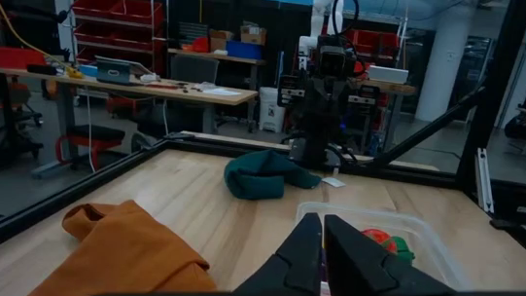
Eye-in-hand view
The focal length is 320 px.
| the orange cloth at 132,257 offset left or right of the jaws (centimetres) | 18.3 left |
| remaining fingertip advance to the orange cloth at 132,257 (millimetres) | 188 |
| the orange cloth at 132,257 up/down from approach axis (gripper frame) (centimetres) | 13.9 down |
